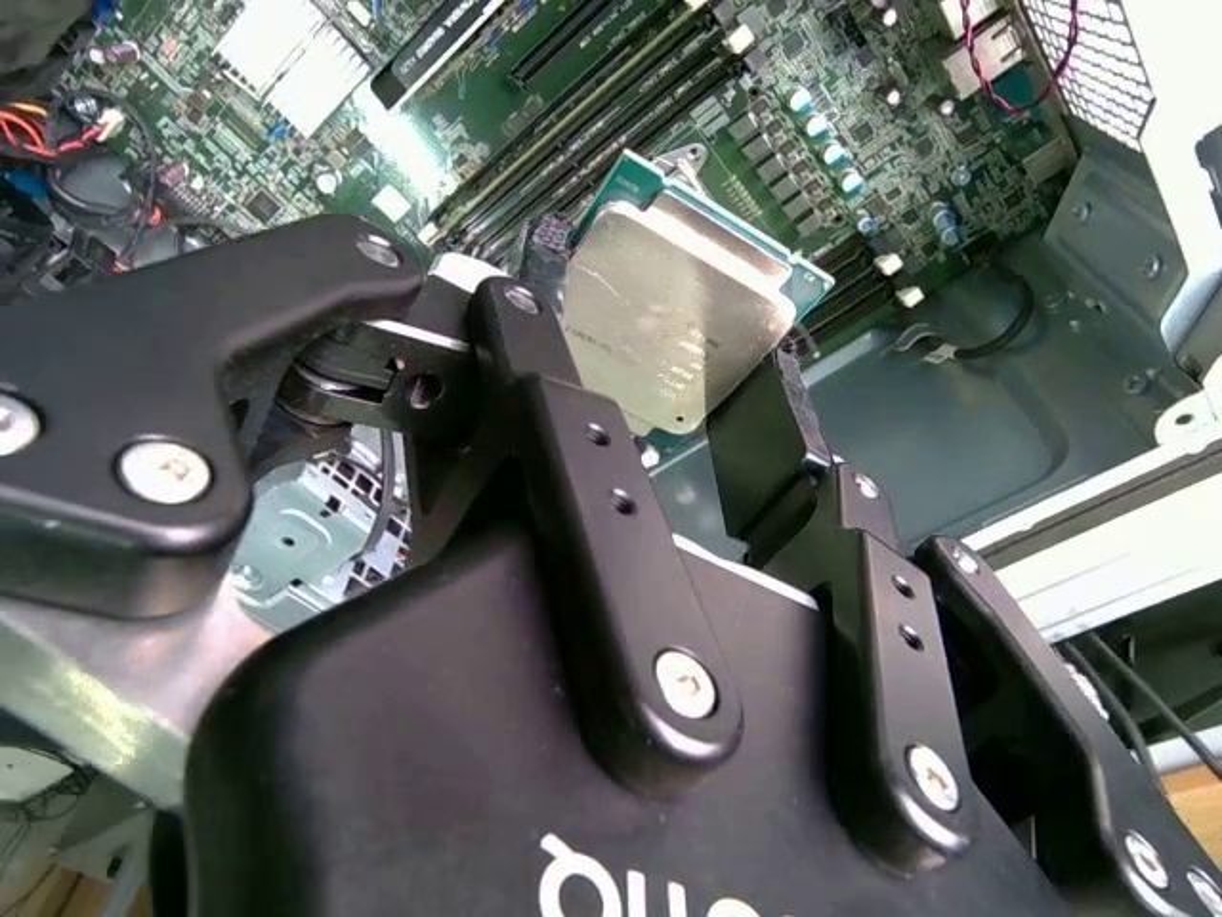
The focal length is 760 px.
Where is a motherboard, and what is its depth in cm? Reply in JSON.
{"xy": [447, 123], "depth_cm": 30.8}
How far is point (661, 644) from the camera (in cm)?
6.8
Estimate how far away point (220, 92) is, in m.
0.303
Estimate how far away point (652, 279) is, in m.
0.139
